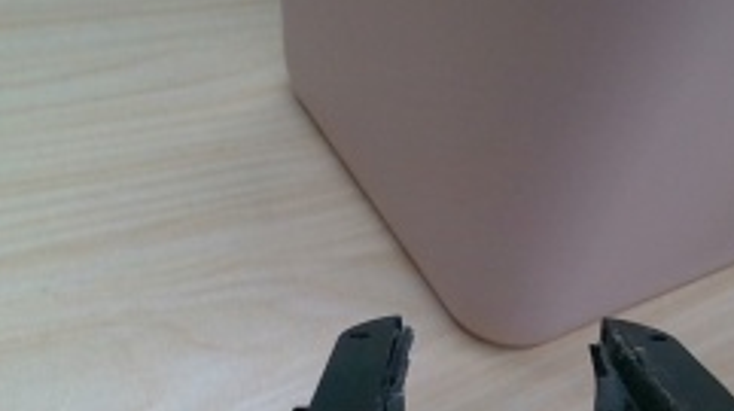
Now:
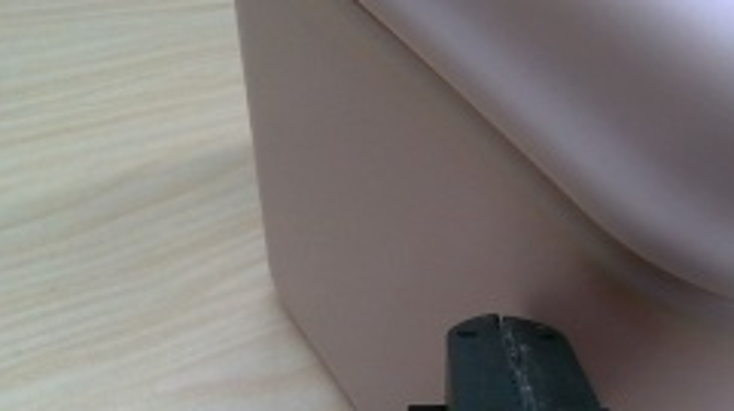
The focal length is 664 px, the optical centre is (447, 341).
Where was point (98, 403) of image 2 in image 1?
[275, 260]
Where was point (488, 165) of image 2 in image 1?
out of view
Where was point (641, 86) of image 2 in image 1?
out of view
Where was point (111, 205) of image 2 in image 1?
[270, 79]
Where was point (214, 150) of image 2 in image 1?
hidden
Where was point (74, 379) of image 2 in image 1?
[249, 235]
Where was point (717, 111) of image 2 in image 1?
out of view
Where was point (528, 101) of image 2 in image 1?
out of view
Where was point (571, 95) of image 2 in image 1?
out of view
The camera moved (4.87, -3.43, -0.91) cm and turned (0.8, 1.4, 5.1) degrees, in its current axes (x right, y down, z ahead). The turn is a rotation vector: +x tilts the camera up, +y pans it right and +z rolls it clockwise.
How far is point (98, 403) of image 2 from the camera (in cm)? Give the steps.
Match in image 1: (275, 260)
Lens distortion: small
Without the rotation = (275, 260) rotated by (-0.8, -1.4, -5.1) degrees = (252, 285)
Parallax in x = 252 - 98 = 154 px
Pixels from centre = 252 - 447 = -195 px
Depth = (focal length * move right - pixels from centre * move ahead) / parallax = (664 * 4.87 - (-195) * (-0.91)) / 154 = (3233.68 - 177.45) / 154 = 3056.23 / 154 = 19.8 cm
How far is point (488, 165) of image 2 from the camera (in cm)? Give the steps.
Match in image 1: out of view, so can't triangulate
Depth by eye ≈ 9.1 cm
